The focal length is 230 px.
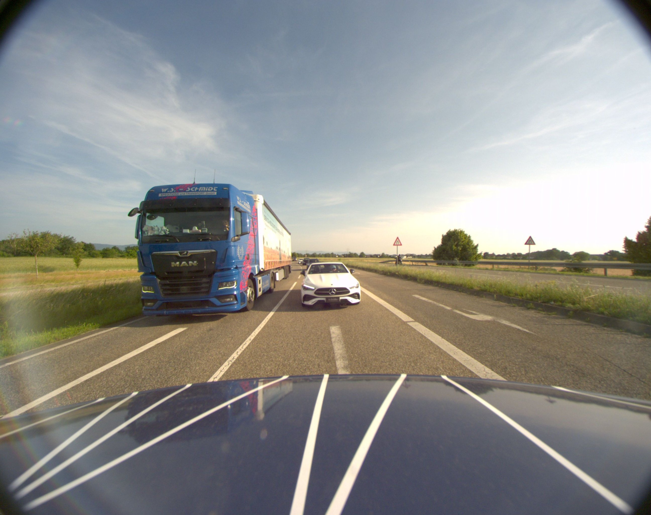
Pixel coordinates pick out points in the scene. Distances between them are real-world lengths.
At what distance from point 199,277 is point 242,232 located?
153 centimetres

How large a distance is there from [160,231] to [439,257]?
36.4 metres

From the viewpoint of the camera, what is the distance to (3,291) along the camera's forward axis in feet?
51.8

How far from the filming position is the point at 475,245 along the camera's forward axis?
109ft

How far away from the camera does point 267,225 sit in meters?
9.85

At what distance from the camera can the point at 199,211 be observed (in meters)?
5.70

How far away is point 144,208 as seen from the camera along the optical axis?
573 cm

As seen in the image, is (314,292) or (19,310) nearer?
(314,292)

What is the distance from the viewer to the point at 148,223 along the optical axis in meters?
5.72

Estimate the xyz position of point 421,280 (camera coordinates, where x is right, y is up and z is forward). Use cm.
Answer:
(539, -112, 1295)

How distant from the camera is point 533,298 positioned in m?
6.75

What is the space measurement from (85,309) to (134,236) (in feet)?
19.3

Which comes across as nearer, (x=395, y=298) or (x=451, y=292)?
(x=395, y=298)

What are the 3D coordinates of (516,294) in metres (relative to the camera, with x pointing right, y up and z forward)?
(6.06, -1.10, 7.32)

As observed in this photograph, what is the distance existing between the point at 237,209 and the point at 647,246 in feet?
95.0

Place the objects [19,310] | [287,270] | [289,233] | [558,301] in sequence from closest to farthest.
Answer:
[558,301], [19,310], [287,270], [289,233]

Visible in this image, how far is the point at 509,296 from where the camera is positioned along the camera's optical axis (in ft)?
24.2

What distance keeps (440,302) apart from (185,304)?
25.3ft

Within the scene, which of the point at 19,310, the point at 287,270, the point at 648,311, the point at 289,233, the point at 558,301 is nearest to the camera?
the point at 648,311

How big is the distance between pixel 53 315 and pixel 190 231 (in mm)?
5203

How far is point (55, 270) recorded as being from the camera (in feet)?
113

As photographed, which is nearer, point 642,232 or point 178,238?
point 178,238

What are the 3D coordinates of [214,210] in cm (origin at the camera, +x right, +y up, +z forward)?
(-280, 122, 572)
